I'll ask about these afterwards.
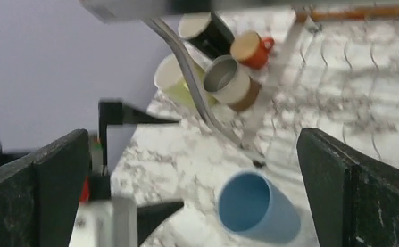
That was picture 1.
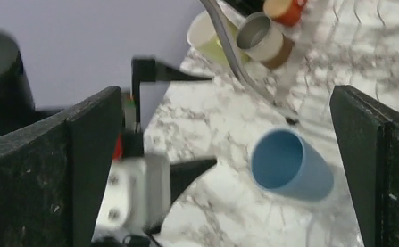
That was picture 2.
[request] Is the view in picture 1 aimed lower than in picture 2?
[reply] No
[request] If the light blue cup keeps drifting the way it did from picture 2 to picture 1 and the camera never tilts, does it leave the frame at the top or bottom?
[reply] Bottom
